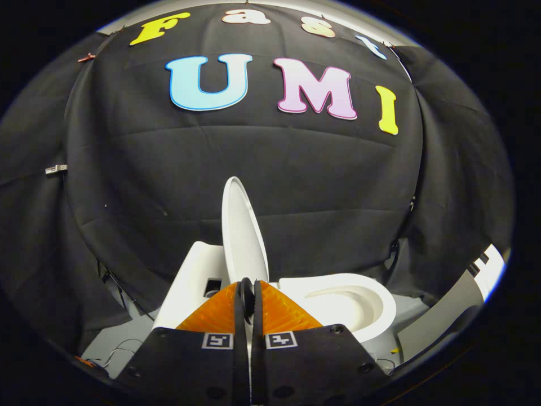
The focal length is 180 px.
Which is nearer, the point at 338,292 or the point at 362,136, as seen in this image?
the point at 338,292

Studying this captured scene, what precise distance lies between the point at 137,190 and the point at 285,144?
2.035 feet

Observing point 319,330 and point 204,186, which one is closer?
point 319,330

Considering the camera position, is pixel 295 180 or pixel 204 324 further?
pixel 295 180

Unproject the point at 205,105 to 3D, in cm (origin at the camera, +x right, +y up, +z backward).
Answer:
(-21.8, 40.5, -54.9)

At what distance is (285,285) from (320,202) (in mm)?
430

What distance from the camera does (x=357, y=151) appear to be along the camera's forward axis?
75.2cm

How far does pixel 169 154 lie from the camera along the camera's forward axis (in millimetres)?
579

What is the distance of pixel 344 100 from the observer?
648 millimetres

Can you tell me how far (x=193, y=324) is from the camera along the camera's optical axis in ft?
0.238

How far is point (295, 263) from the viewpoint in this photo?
905mm

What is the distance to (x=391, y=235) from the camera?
1.027 meters

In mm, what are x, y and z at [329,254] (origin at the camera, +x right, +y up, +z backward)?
(326, -312, -936)

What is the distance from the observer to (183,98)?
1.681ft

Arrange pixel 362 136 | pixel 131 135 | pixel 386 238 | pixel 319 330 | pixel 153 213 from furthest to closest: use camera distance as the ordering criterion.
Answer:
pixel 386 238 → pixel 362 136 → pixel 153 213 → pixel 131 135 → pixel 319 330

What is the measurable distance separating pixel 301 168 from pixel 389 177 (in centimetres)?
53.4

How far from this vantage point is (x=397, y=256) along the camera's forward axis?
1057 millimetres

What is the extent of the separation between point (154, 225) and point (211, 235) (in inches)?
10.19

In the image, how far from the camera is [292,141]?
0.679m

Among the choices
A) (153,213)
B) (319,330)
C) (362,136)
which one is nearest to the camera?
(319,330)

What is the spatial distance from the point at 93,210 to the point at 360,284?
3.891 feet

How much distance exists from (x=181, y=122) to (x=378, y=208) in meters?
1.040

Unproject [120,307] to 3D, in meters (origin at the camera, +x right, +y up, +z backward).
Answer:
(-0.879, -0.720, -0.652)
